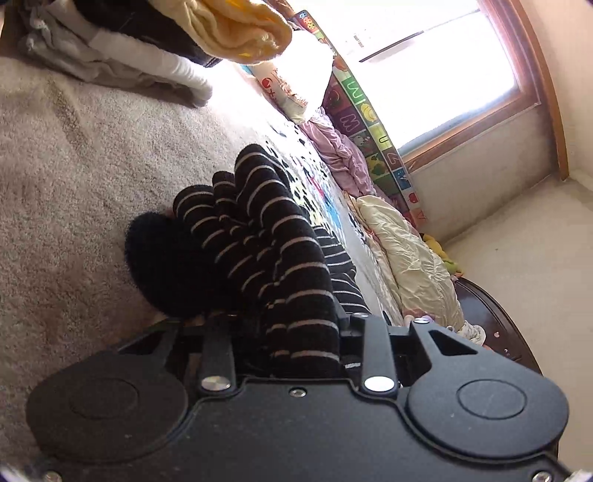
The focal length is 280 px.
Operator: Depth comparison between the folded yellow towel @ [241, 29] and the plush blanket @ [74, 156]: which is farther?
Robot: the folded yellow towel
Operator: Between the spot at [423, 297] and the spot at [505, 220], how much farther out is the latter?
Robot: 736 millimetres
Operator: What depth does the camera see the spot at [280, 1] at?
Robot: 1210 millimetres
